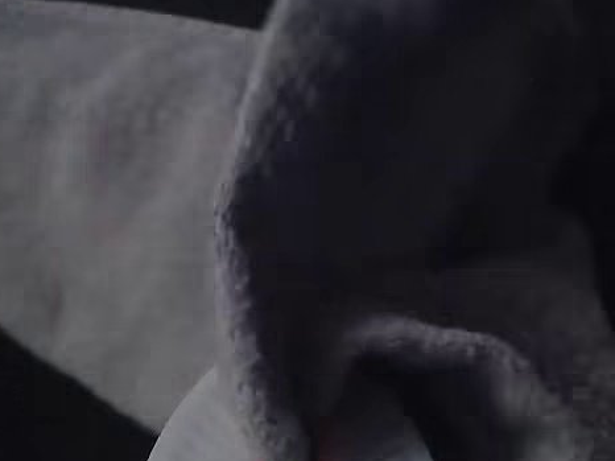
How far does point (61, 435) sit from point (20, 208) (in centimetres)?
8.1

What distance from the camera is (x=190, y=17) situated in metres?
0.242

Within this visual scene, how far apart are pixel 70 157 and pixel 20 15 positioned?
0.083 m

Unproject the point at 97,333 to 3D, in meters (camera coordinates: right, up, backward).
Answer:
(-0.064, -0.032, -0.214)

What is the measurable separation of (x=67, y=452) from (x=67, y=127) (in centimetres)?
11.2

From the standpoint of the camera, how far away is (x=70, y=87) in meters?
0.248

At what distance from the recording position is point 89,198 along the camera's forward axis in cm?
23.0

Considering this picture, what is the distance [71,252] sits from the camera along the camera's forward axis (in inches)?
8.95

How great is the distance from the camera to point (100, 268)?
22.2 cm

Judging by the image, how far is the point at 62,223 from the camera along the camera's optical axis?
23.1 cm

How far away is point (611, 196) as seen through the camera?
0.174m

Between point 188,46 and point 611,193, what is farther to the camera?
point 188,46

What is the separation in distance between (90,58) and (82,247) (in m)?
0.073

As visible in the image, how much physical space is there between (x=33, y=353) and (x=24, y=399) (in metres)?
0.016

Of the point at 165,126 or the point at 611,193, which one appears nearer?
the point at 611,193

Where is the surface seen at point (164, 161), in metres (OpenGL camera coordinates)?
(-0.045, 0.022, -0.225)

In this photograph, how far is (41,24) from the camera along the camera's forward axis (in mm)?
266

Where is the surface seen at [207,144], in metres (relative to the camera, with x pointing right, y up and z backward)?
(-0.030, 0.026, -0.221)

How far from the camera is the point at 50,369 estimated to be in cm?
21.8

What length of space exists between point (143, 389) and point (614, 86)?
16.0 centimetres

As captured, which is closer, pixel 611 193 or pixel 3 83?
pixel 611 193
